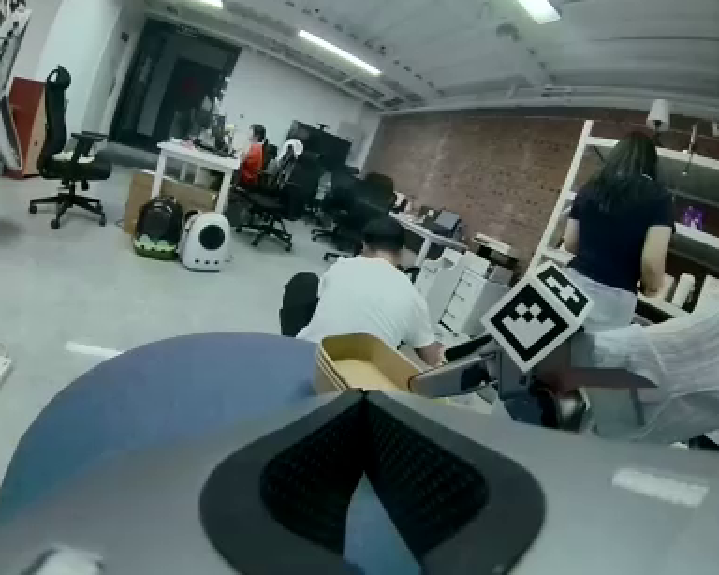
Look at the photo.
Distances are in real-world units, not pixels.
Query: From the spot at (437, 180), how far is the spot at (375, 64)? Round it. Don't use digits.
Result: Six feet
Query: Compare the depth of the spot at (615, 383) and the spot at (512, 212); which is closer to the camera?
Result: The spot at (615, 383)
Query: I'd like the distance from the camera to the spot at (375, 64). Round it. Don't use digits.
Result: Eleven feet
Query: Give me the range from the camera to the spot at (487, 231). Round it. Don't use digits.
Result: Nine feet
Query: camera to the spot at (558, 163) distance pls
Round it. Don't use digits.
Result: Seven feet
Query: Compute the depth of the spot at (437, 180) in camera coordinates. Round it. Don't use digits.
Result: Twelve feet
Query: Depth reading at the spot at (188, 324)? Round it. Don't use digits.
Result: Four feet
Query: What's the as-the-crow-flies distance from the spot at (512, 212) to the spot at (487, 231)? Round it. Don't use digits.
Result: One foot
